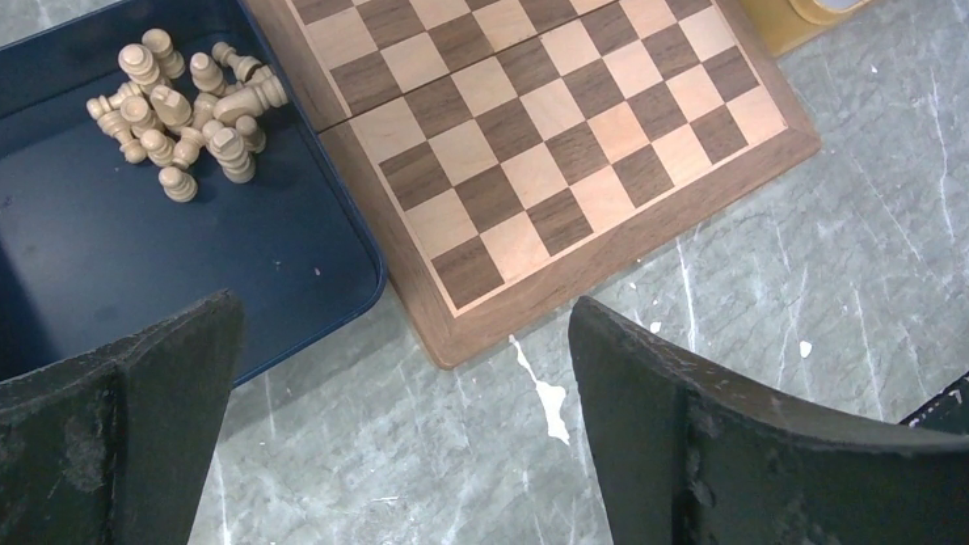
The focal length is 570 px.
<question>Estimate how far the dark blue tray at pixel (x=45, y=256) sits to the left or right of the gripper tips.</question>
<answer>Left by 194 mm.</answer>
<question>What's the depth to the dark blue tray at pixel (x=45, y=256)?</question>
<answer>About 293 mm.</answer>
